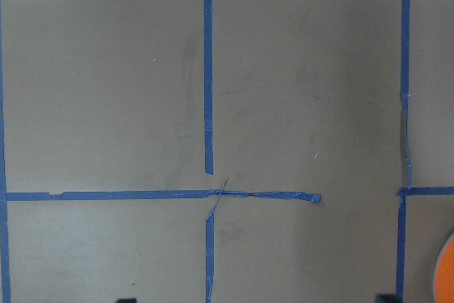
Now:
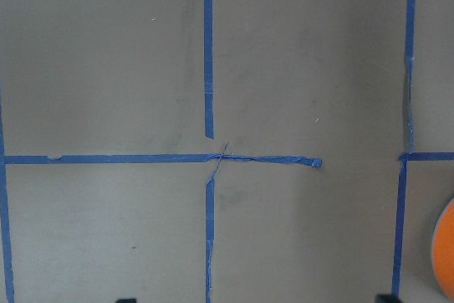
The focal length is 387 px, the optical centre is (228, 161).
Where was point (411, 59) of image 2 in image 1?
[407, 95]
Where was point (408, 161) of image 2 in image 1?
[407, 196]
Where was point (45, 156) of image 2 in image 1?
[46, 193]
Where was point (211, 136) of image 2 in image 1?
[211, 173]
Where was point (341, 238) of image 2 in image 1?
[342, 274]
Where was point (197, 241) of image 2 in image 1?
[197, 277]
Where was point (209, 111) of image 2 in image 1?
[209, 148]
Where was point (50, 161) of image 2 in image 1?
[51, 198]
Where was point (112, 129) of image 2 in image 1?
[113, 166]
